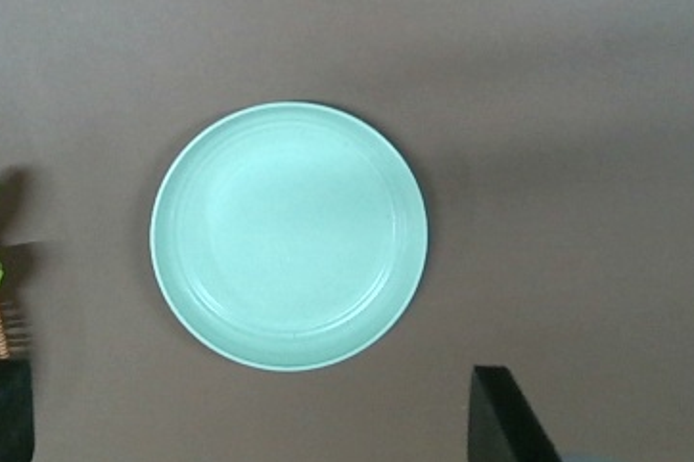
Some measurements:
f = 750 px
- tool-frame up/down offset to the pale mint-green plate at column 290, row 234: down 0.052 m
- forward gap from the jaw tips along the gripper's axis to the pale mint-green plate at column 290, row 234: 0.386 m
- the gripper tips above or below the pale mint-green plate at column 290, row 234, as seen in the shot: below
